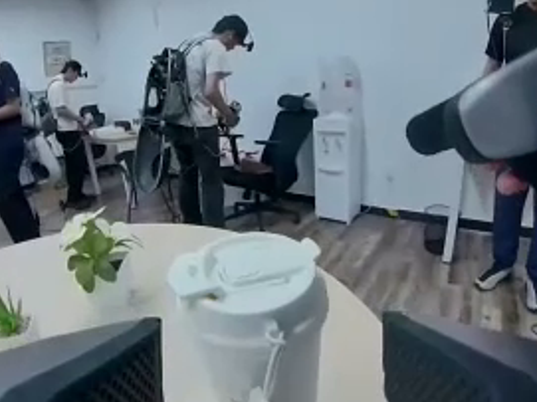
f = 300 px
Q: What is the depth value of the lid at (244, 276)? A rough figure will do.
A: Around 0.15 meters.
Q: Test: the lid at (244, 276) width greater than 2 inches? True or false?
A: True
